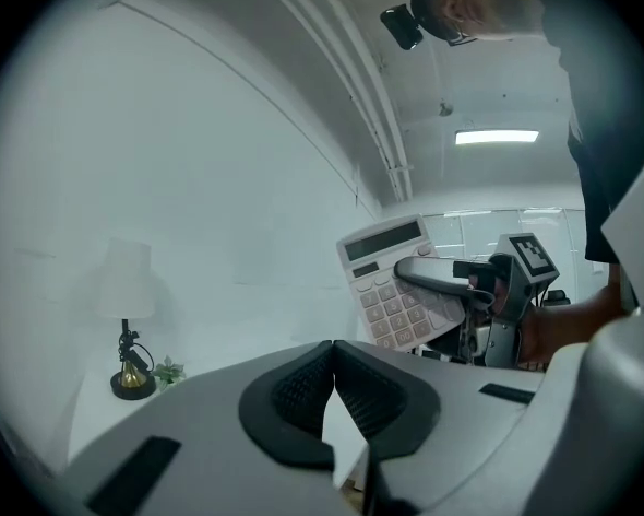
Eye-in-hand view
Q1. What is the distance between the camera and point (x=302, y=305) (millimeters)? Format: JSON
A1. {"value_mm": 971}

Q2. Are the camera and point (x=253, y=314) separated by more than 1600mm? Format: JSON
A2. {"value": false}

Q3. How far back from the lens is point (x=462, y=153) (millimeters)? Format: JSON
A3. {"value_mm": 1981}

